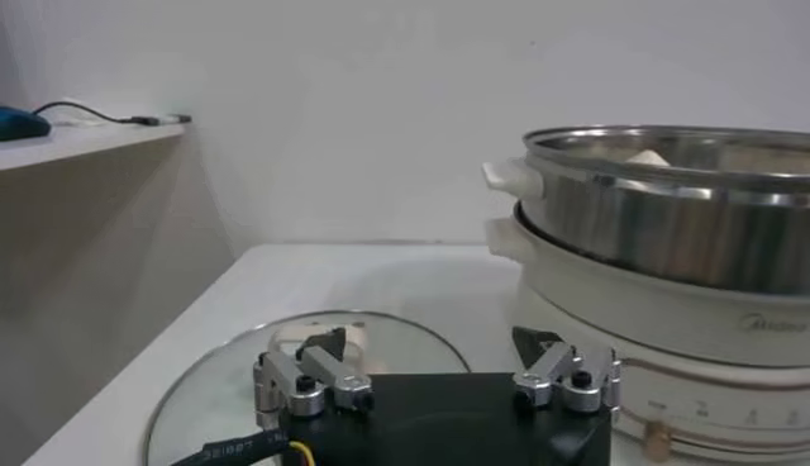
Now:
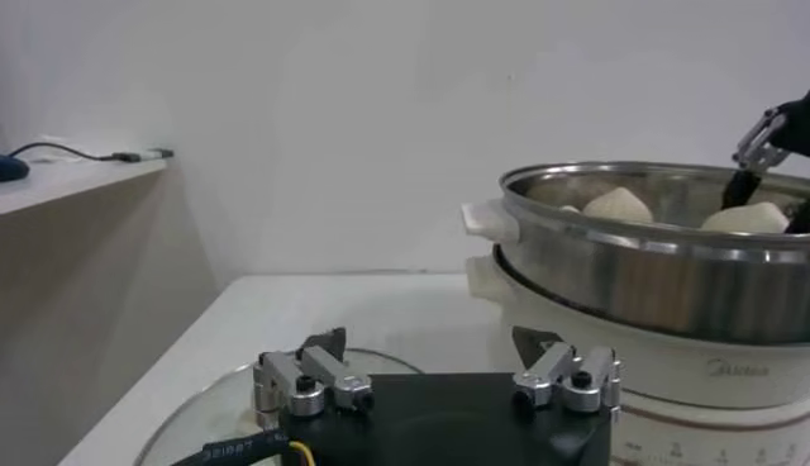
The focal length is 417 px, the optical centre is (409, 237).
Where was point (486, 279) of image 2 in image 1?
[507, 238]
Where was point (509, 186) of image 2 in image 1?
[533, 143]
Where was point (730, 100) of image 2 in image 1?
[768, 65]
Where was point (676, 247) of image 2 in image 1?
[711, 192]
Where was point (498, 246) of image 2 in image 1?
[519, 206]
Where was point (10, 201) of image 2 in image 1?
[33, 155]
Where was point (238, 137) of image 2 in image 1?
[255, 102]
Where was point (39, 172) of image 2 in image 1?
[61, 132]
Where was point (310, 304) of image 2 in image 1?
[326, 270]
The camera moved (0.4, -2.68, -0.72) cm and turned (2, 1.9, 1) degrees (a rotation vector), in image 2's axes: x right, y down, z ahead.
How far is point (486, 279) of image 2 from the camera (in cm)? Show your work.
In image 1: (507, 238)
Lens distortion: small
Corrected for the turn = (507, 238) rotated by (-2, -1.9, -1) degrees = (493, 251)
Parallax in y = 251 − 279 = -28 px
Pixels from centre = 251 − 237 = 14 px
Depth = (focal length × move down − pixels from centre × move ahead) / parallax = (417 × (-2.68) − 14 × (-0.72)) / (-28) = (-1117.56 − (-10.08)) / (-28) = -1107.48 / (-28) = 39.6 cm
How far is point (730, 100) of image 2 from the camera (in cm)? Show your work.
In image 1: (768, 65)
Lens distortion: small
Corrected for the turn = (768, 65) rotated by (-2, -1.9, -1) degrees = (737, 80)
Parallax in y = 80 − 100 = -20 px
Pixels from centre = 80 − 237 = -157 px
Depth = (focal length × move down − pixels from centre × move ahead) / parallax = (417 × (-2.68) − (-157) × (-0.72)) / (-20) = (-1117.56 − 113.04) / (-20) = -1230.6 / (-20) = 61.5 cm
